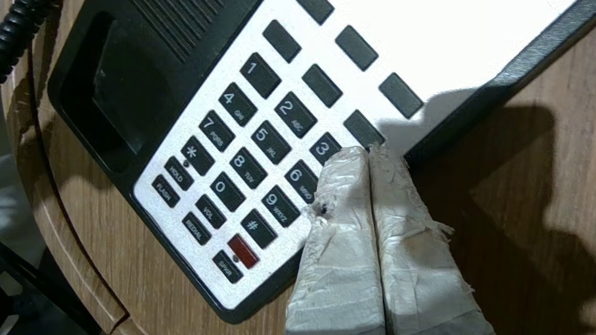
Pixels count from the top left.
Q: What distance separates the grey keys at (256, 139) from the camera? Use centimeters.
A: 15.2 cm
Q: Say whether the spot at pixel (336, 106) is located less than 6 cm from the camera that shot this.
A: No
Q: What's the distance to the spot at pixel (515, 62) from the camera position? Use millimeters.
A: 110 mm
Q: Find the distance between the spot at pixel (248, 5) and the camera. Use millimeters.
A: 142 mm
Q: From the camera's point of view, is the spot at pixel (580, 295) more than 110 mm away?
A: Yes
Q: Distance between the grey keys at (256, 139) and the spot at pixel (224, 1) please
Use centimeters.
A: 5.0 cm
